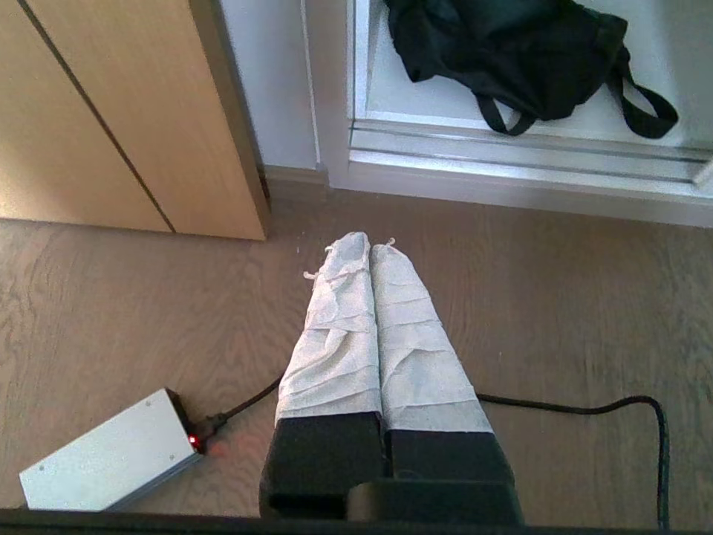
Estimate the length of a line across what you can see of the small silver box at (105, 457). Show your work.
True span ≈ 10.7 cm
Edge pixels: (90, 431), (130, 499)
Apparent span = √((130 - 90)² + (499 - 431)²) = 79 px
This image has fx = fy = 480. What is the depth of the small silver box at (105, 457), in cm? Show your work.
Depth = focal length × true span / apparent span = 480 × 10.7 / 79 = 65.0 cm
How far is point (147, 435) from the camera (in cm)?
64.3
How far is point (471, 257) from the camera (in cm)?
78.6
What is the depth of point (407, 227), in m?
0.814
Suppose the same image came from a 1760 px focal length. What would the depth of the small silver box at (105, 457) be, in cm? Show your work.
Depth = focal length × true span / apparent span = 1760 × 10.7 / 79 = 238.4 cm
